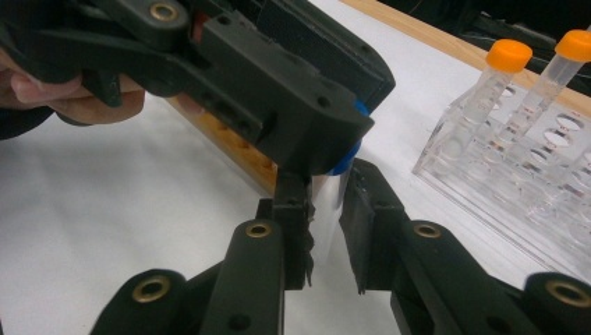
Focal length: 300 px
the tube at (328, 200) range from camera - 11.1 centimetres.
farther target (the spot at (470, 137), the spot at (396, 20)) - The spot at (396, 20).
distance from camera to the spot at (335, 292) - 20.1 centimetres.
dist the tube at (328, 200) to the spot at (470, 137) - 15.4 centimetres.
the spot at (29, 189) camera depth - 24.1 centimetres.
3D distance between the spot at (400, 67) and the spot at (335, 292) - 29.0 centimetres.
